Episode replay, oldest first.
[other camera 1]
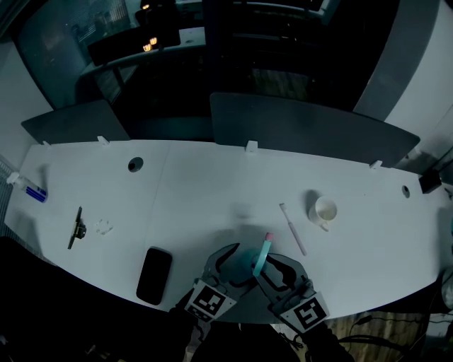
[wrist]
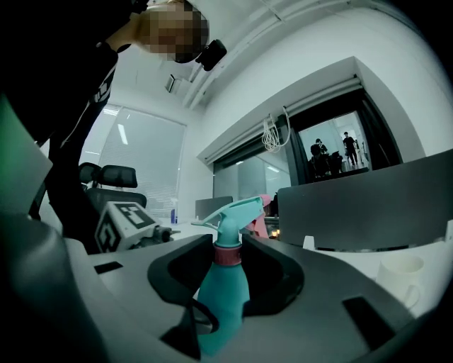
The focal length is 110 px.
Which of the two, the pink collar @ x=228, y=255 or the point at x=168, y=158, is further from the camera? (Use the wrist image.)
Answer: the point at x=168, y=158
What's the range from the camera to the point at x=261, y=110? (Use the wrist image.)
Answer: roughly 0.83m
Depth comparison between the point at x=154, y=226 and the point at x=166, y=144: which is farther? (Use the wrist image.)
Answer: the point at x=166, y=144
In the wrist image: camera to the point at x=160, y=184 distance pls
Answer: roughly 1.41m
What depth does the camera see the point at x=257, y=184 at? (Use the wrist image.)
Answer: roughly 1.36m
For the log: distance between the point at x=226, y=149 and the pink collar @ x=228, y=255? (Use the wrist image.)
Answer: roughly 1.39m
